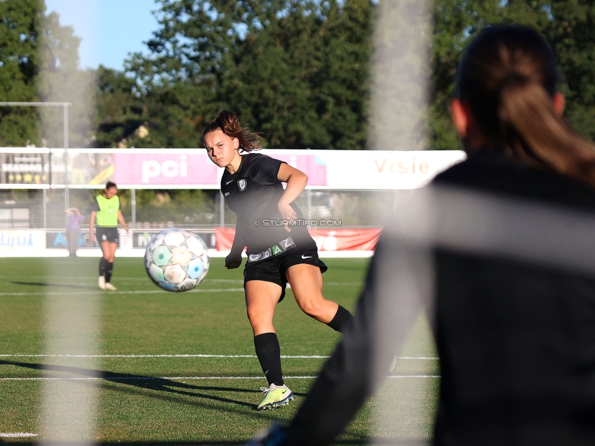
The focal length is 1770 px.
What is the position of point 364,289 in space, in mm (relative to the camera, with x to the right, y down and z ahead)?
(121, 120, 3185)

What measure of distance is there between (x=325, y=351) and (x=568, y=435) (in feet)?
47.4

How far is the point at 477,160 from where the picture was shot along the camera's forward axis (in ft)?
10.3

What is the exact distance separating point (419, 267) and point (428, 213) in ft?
0.33

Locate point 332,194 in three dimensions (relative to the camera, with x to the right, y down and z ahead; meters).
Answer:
(1.31, -1.07, 66.56)

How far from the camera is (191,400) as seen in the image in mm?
12196

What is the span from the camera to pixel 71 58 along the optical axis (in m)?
24.0

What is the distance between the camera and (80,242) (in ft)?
201

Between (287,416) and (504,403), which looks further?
(287,416)

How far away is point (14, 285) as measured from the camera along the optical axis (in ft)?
117

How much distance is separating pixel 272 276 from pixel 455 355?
868 centimetres

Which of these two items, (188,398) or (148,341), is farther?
(148,341)

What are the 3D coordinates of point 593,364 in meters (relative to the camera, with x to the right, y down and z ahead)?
(0.50, 0.24, 3.01)

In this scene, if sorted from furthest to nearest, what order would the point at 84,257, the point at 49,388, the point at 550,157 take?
1. the point at 84,257
2. the point at 49,388
3. the point at 550,157

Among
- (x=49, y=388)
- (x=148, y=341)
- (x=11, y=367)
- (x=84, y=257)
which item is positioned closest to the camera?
(x=49, y=388)

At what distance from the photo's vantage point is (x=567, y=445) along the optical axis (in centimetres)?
300

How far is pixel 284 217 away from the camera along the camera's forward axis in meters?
11.2

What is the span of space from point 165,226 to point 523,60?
207 ft

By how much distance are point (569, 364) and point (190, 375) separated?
11.6 metres

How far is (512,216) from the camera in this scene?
3080 mm

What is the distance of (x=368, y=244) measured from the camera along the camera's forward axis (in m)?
61.7

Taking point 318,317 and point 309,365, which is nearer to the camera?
point 318,317

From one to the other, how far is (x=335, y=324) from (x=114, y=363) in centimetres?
430
